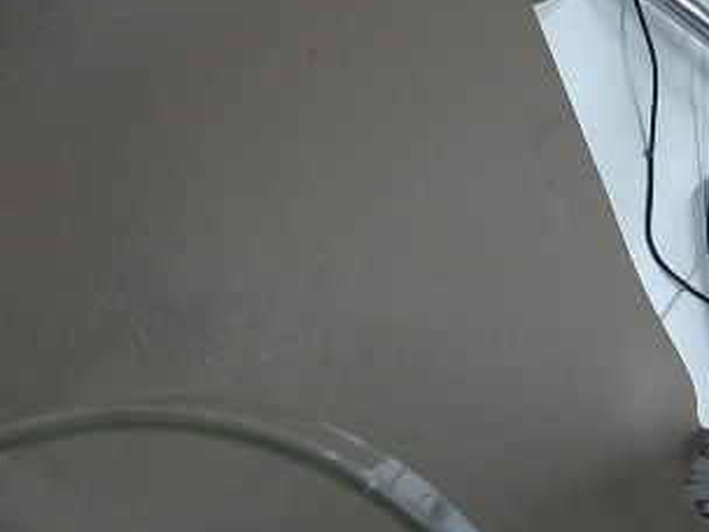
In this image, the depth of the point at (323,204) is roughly 13 in.
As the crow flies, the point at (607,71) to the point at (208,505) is 18 in.
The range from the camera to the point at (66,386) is 10 in.
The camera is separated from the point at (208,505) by 10 in.
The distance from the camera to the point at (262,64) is 12 in.
